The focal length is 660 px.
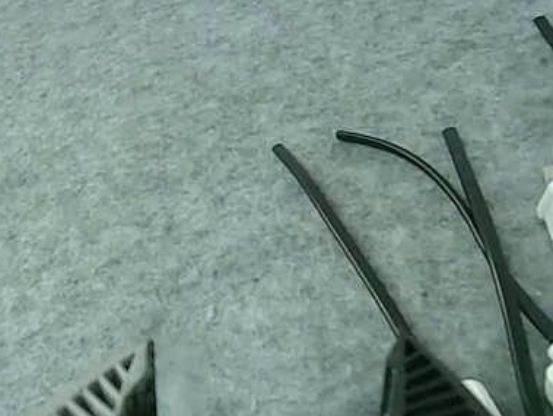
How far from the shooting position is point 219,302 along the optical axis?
0.862 feet

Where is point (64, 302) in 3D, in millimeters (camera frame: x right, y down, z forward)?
(-93, 42, 282)

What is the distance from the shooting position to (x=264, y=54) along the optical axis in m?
0.345

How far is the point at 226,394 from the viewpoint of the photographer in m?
0.238

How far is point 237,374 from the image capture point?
24.2 centimetres

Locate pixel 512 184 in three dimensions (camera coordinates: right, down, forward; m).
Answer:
(0.090, -0.009, 0.262)

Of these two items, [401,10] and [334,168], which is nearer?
[334,168]

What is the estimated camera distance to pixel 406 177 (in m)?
0.277

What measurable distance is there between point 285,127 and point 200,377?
0.126 m

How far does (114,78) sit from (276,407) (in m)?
0.220

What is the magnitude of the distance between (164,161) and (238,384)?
4.95 inches

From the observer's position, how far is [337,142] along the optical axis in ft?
0.977

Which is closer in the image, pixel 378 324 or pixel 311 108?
pixel 378 324

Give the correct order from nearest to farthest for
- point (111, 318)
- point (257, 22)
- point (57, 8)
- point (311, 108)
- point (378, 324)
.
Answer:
point (378, 324), point (111, 318), point (311, 108), point (257, 22), point (57, 8)

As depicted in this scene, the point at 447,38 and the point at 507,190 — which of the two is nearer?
the point at 507,190

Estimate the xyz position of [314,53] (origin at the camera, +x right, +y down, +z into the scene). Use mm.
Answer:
(19, -77, 335)

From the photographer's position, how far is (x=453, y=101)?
0.963 feet

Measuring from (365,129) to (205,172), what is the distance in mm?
76

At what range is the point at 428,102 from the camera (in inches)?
11.69

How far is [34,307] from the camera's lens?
0.285 metres

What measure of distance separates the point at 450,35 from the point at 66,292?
21.1cm

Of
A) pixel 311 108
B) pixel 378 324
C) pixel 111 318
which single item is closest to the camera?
pixel 378 324

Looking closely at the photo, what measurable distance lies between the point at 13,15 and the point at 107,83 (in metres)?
0.124
